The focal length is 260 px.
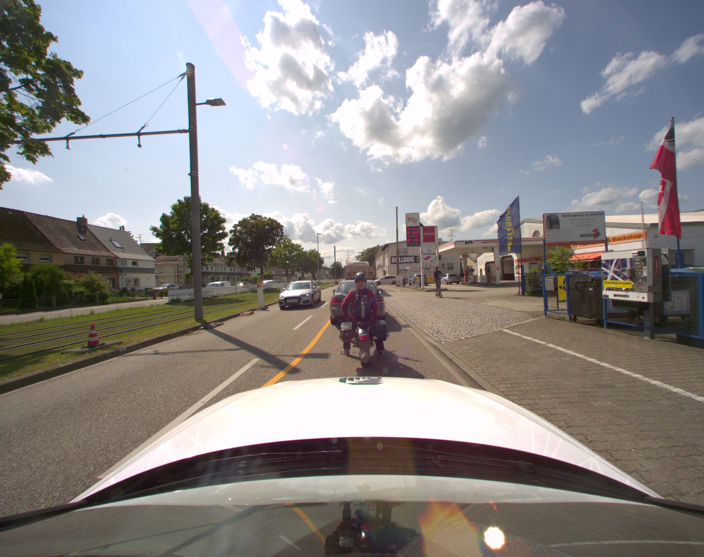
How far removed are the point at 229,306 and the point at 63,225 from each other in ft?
112

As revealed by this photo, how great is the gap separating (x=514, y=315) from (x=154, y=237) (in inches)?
1085

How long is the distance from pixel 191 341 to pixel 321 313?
206 inches

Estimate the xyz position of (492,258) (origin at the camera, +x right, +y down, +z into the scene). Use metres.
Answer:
(22.75, -3.02, 44.39)

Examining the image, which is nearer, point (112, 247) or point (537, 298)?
point (537, 298)

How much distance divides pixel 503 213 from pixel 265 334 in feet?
52.1

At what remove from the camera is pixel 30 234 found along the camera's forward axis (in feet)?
93.7

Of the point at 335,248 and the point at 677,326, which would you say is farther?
the point at 335,248

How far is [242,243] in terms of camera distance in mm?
39558

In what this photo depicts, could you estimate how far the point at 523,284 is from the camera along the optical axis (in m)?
16.1

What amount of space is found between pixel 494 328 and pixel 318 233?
122 ft

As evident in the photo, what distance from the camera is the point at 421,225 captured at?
2560 centimetres

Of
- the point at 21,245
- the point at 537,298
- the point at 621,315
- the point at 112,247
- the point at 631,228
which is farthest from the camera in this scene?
the point at 112,247

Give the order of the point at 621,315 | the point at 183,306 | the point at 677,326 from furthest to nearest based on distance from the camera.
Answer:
the point at 183,306 > the point at 621,315 > the point at 677,326

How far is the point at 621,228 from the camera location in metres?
22.4

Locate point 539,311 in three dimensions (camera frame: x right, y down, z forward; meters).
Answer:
(6.49, 1.22, 9.34)

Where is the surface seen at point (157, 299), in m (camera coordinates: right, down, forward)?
(-22.93, 2.57, 30.25)

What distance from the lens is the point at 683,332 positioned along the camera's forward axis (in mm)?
4799

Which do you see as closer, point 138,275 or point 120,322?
point 120,322

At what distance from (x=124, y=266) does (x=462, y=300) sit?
4554 cm

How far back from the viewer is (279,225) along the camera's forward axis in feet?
144

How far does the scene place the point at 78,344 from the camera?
714 centimetres

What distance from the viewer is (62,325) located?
1137 centimetres
